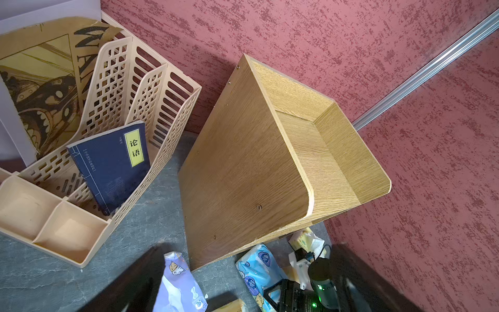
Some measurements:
Q1. Determine how far the end effector tips are from the yellow label seen at 132,137. No need to be exact.
A1. 15 inches

Q2. How far apart sideways are the gripper tips and the dark blue book seen at 110,156, and in what direction? No need to be exact.
A2. 11 inches to the left

Q3. Which direction and how far sideways to align the fingertips with the lattice file holder seen at 51,216? No need to be exact.
A3. 13 inches to the left

